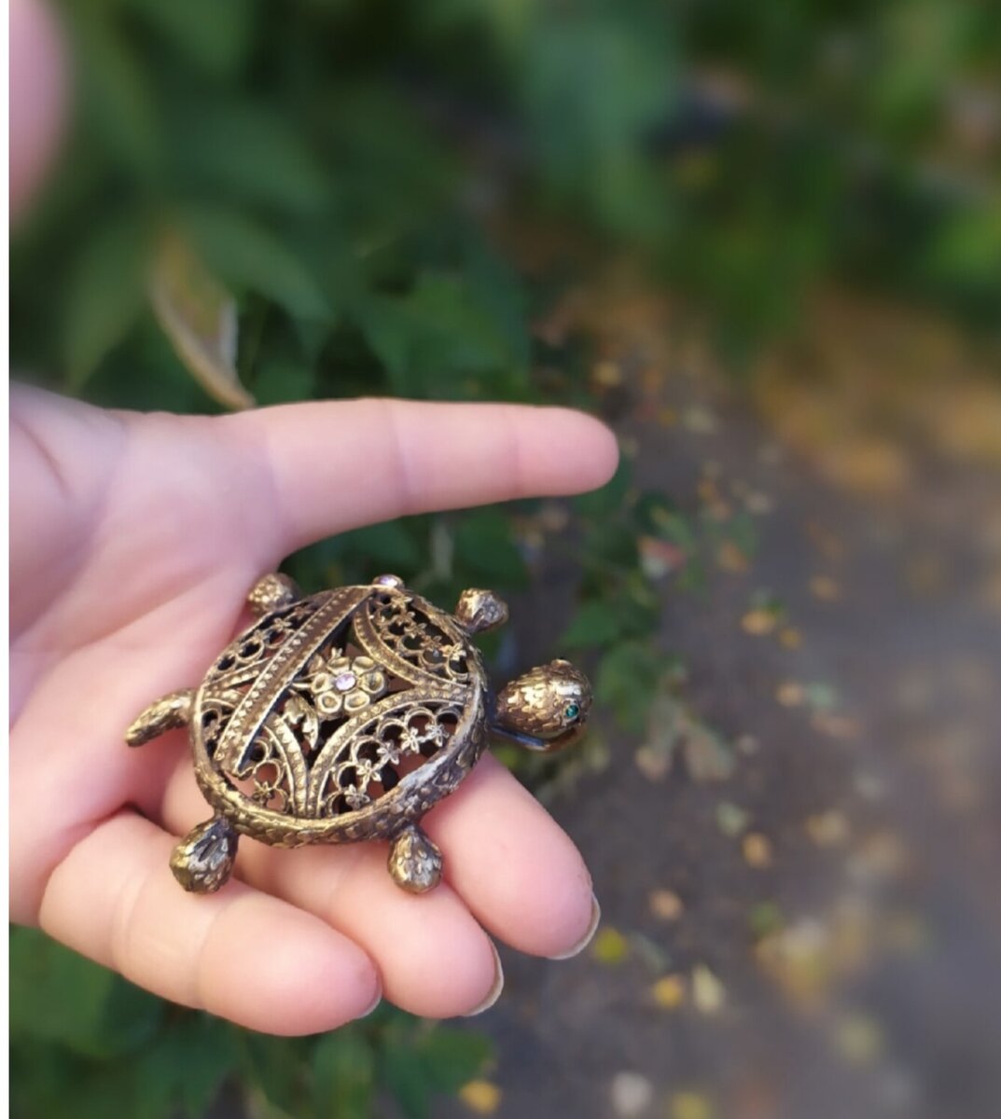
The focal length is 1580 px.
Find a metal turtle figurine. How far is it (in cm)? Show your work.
Position in the image: (351, 723)
Edges: (129, 743), (569, 662)
Size in the image = √((569 − 129)² + (743 − 662)²) = 447 px
Real size ≈ 6.5 cm
Distance from the camera = focal length × real size / size in the image = 1580 × 6.5 / 447 = 23.0 cm
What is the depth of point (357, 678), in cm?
23.2
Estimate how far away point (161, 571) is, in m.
0.251
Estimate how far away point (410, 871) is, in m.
0.217
